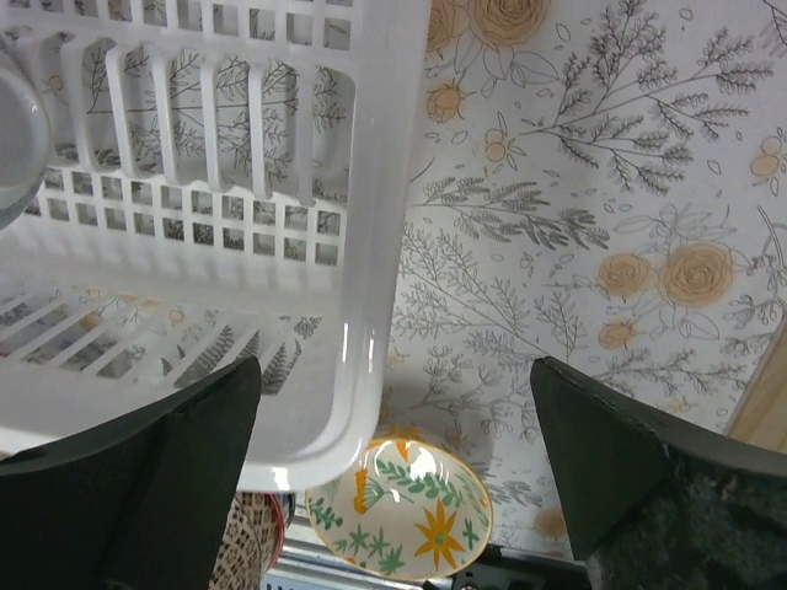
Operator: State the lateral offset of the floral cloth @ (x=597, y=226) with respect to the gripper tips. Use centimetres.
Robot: 11.5 cm to the right or so.
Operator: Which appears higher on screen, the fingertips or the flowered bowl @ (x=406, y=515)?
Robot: In the frame, the fingertips appear higher than the flowered bowl @ (x=406, y=515).
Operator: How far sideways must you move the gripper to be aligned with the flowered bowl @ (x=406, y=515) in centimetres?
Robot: 0.7 cm to the right, roughly.
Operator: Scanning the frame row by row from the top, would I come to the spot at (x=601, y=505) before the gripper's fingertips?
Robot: No.
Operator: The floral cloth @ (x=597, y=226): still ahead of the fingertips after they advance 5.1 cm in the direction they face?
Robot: Yes.
